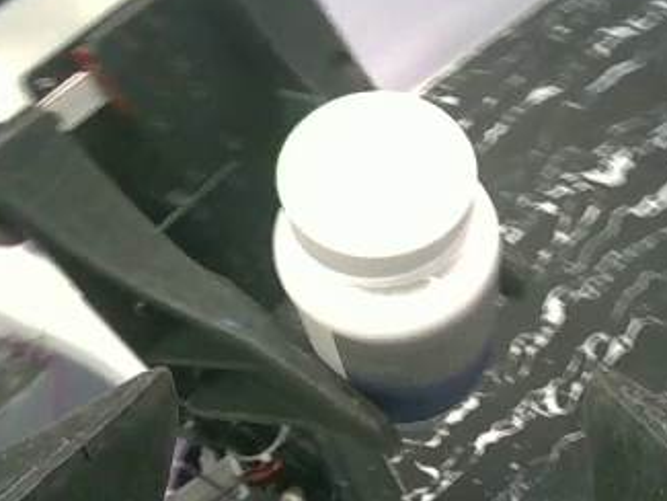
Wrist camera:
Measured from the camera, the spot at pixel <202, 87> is 23 cm away.
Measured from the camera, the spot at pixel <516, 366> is 62 cm away.
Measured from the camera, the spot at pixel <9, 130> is 19 cm away.
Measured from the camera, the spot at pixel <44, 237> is 20 cm away.
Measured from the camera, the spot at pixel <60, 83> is 22 cm away.
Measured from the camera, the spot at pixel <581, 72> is 76 cm away.
